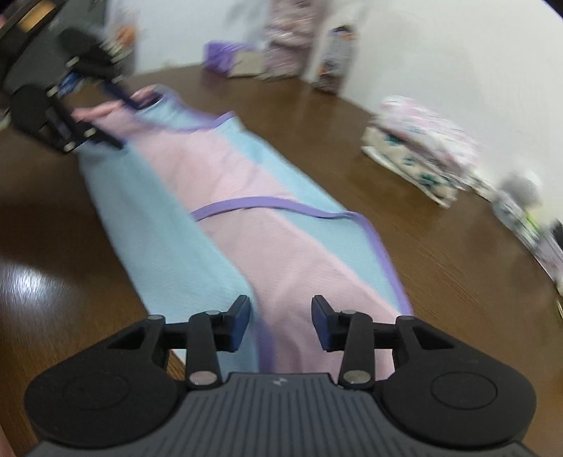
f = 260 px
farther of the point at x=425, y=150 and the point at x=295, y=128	The point at x=295, y=128
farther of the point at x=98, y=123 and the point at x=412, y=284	The point at x=98, y=123
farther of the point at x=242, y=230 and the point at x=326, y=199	The point at x=326, y=199
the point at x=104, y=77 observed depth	19.3 centimeters
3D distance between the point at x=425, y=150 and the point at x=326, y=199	18.5 centimeters
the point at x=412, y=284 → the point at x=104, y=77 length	39.5 centimeters
